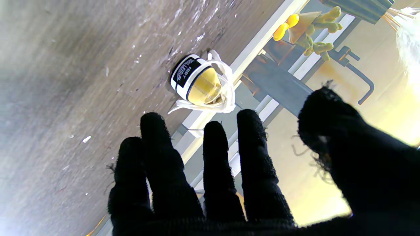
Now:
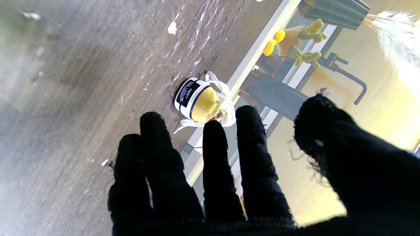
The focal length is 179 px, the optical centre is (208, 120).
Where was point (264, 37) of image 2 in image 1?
[276, 19]
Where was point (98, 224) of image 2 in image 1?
[82, 198]
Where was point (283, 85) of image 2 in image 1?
[289, 75]
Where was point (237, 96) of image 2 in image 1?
[239, 81]
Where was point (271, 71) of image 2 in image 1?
[278, 58]
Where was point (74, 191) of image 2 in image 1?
[51, 168]
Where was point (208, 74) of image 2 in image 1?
[211, 53]
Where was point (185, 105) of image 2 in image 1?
[182, 85]
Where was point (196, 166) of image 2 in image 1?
[188, 148]
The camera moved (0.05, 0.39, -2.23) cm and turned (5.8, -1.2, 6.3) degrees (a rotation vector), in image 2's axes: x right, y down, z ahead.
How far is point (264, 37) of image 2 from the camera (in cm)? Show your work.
In image 1: (276, 19)
Lens distortion: small
Corrected for the turn = (276, 19) rotated by (-5.8, 1.2, -6.3) degrees = (267, 34)
Disparity in x = 267 - 264 = 3 px, too small to triangulate
Depth by eye ≈ 55.5 cm
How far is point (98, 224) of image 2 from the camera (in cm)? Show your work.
In image 1: (82, 198)
Lens distortion: small
Corrected for the turn = (82, 198) rotated by (-5.8, 1.2, -6.3) degrees = (91, 233)
Disparity in y = 233 - 224 = 9 px, too small to triangulate
Depth by eye ≈ 34.0 cm
